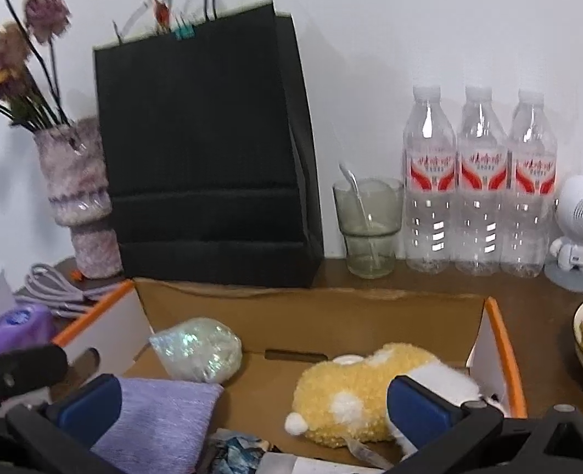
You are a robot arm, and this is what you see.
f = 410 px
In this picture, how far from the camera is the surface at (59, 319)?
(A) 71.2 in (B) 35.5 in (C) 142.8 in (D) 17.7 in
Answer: (D) 17.7 in
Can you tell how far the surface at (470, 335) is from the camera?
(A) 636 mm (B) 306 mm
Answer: (B) 306 mm
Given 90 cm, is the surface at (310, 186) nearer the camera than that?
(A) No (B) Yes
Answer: (B) Yes
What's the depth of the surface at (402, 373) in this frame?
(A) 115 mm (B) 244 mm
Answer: (B) 244 mm
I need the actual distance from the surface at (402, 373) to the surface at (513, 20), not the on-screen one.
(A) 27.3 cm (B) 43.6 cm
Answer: (B) 43.6 cm
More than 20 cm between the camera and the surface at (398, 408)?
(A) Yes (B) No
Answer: (B) No
